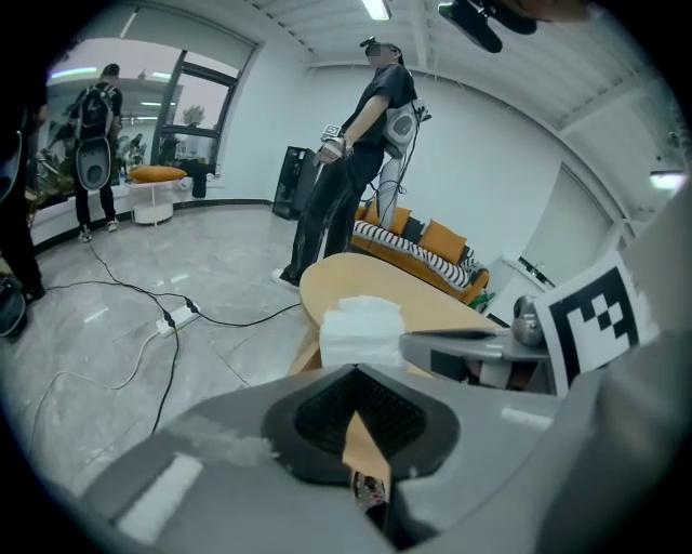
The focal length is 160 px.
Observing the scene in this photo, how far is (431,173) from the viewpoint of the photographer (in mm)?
1657

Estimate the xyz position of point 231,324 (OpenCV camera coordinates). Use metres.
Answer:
(-0.539, 0.201, 0.645)

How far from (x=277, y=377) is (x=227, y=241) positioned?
1.247 meters

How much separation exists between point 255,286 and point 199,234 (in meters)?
0.957

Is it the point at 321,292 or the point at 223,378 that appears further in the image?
the point at 223,378

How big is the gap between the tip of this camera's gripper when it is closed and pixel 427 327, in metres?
0.331

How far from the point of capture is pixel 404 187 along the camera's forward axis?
1.844m

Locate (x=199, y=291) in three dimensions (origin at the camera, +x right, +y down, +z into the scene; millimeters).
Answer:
(-815, 62, 707)

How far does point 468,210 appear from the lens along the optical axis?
1.630 metres

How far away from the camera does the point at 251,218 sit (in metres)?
1.867

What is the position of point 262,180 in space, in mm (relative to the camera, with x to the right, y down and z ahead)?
(-1497, -1717, 2358)

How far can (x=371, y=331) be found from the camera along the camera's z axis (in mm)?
165

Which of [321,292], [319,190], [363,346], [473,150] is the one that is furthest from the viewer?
[473,150]

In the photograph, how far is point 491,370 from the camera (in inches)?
3.31

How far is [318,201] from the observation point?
78.3 centimetres

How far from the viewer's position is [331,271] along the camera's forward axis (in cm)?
46.3

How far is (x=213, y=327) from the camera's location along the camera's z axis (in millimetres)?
590

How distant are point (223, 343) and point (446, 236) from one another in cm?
211.5

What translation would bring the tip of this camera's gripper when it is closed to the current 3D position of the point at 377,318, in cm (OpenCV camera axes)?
(2.4, -1.0, 7.1)

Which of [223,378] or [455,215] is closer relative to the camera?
[223,378]

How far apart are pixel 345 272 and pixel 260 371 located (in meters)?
0.496

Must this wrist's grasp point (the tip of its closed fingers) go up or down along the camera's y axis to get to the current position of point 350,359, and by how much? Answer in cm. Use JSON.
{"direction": "down", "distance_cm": 2.7}

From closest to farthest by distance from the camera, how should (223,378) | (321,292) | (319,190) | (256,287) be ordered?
(321,292) < (223,378) < (319,190) < (256,287)

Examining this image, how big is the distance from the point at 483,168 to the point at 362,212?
1.598 m

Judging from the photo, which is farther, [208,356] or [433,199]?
[433,199]

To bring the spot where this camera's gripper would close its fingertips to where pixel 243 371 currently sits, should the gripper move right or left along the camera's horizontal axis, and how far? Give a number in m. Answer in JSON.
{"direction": "left", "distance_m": 0.402}

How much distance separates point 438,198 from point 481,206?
0.540m
